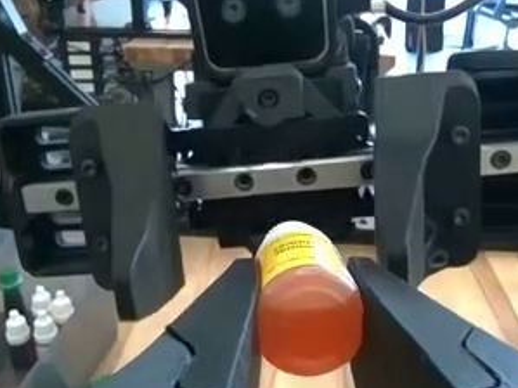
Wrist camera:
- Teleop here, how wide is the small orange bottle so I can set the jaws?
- Approximately 1.7 cm
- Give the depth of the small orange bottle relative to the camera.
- Approximately 8.9 cm
